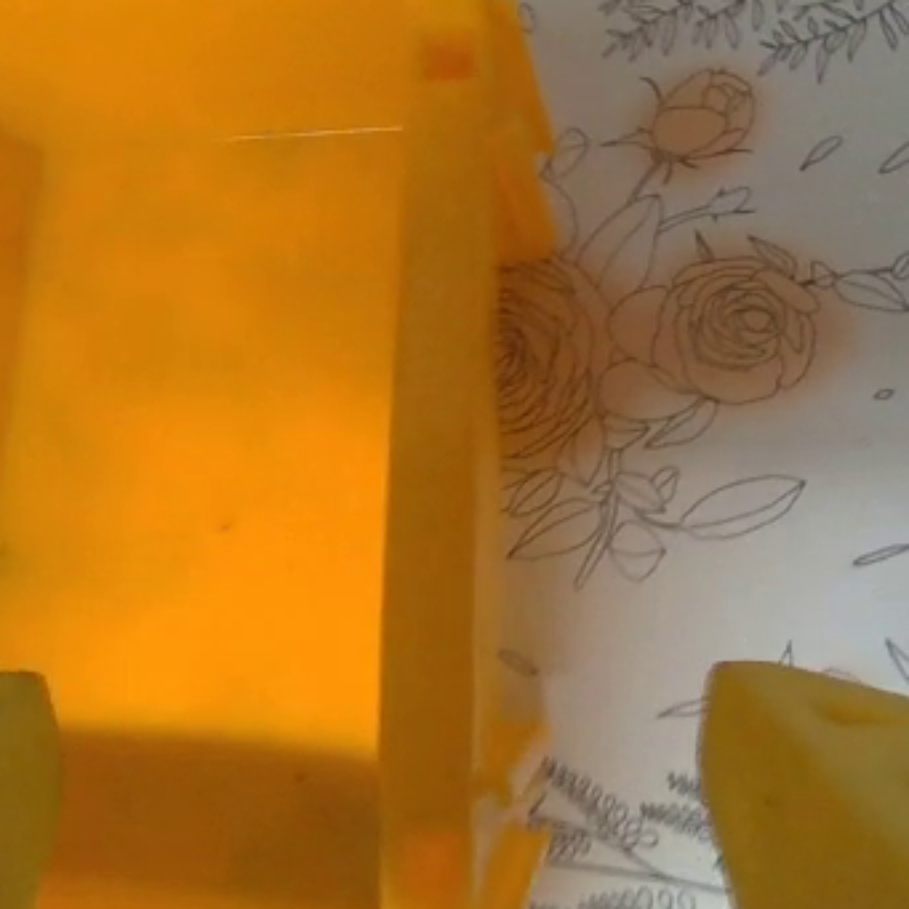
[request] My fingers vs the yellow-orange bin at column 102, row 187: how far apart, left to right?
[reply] left: 2.2 in
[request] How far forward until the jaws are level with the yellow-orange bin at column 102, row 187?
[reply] 5.5 in
